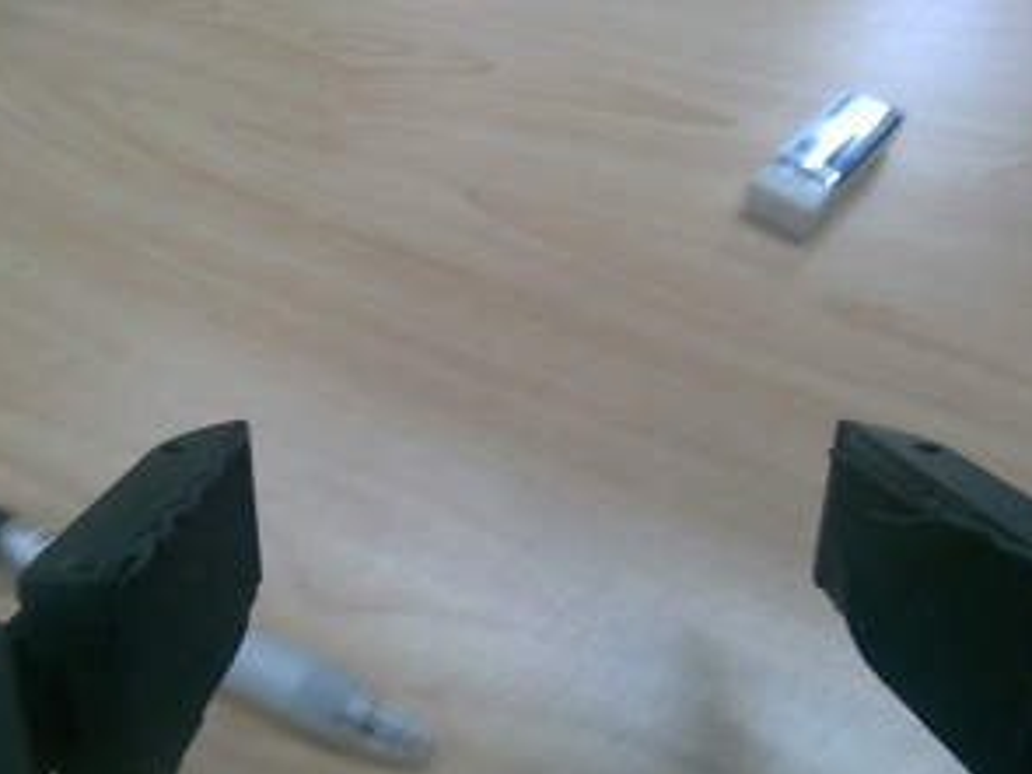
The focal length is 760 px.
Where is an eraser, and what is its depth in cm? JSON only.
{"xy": [830, 152], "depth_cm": 18.0}
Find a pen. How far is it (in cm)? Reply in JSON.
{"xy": [285, 681], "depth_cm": 12.7}
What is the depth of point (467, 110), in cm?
21.5
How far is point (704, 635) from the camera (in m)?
0.135
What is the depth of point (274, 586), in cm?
14.6
